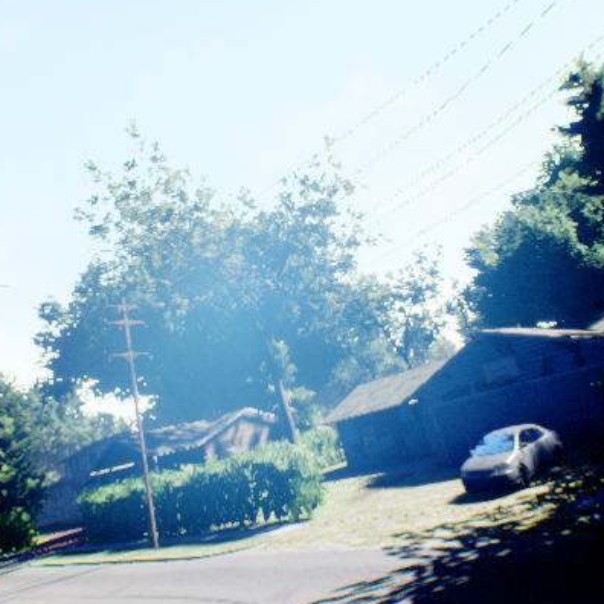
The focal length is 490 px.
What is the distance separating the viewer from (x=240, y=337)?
221 feet

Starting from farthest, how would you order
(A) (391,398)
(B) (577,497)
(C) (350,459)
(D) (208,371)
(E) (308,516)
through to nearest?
(D) (208,371), (C) (350,459), (A) (391,398), (E) (308,516), (B) (577,497)

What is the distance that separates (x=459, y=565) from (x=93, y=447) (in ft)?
245

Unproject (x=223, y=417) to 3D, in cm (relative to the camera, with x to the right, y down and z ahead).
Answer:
(-781, 1098, 4863)

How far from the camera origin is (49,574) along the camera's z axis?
24295 millimetres

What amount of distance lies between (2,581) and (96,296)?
2001 inches

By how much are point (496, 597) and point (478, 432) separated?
17856mm

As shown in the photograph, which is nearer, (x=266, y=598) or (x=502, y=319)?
(x=266, y=598)

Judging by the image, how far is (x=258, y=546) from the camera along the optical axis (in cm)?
1807

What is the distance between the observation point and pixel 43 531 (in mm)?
57476

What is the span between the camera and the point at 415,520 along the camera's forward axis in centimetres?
1589

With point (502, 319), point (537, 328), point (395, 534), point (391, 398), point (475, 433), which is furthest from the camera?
point (502, 319)

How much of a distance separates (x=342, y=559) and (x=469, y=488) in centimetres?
565

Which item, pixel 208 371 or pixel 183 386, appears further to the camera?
pixel 183 386

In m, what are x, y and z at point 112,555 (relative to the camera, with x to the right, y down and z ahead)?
(-9.12, 11.94, 24.20)

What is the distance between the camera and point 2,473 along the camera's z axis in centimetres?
5402

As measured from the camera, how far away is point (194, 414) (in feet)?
260

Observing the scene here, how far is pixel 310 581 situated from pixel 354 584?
1508mm

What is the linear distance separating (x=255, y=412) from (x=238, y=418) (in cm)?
225

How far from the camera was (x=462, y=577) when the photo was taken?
10.3m

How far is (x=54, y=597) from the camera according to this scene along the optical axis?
18.5 metres

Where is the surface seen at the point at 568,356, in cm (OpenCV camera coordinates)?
(1188, 230, 2317)
